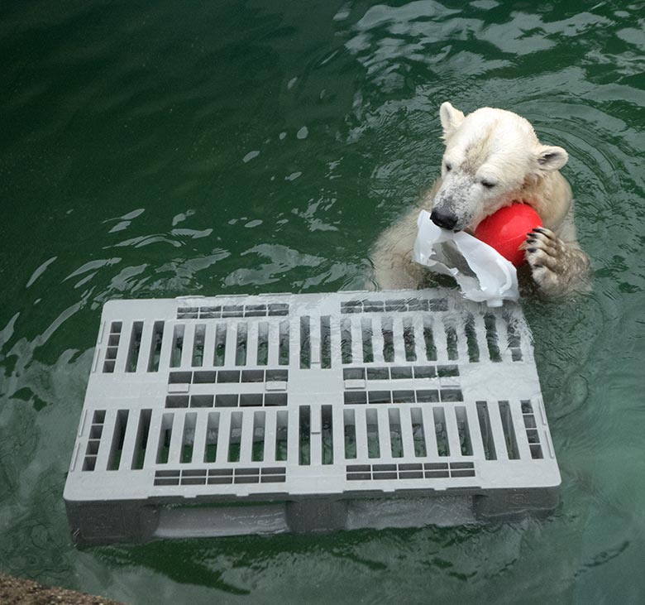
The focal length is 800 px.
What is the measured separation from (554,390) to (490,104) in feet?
6.99

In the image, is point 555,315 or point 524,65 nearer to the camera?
point 555,315

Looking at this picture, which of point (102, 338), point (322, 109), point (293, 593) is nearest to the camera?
point (293, 593)

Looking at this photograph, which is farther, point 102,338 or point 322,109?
point 322,109

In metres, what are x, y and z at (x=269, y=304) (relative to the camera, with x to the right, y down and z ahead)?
(-0.22, 0.01, 3.40)

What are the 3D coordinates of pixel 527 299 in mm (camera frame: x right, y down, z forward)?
(913, -15, 3555)

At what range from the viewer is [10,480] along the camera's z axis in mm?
3084

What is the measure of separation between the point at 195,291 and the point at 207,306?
1.24ft

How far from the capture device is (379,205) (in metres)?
4.14

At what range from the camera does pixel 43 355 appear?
138 inches

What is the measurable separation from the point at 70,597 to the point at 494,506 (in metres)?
1.45

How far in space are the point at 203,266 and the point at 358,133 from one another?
1334mm

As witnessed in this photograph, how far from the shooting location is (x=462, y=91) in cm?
485

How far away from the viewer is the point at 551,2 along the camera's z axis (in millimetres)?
5461

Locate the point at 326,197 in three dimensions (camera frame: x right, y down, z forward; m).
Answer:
(0.02, -0.55, 4.20)

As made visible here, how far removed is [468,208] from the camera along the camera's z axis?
128 inches

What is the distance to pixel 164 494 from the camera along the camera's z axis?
271 centimetres

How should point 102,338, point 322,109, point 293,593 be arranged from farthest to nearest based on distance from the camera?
point 322,109 → point 102,338 → point 293,593

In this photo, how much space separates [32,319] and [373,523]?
6.06ft

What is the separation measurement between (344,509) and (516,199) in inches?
60.8

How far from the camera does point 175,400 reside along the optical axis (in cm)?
305

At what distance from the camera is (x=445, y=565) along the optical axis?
9.13ft

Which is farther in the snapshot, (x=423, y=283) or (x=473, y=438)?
(x=423, y=283)
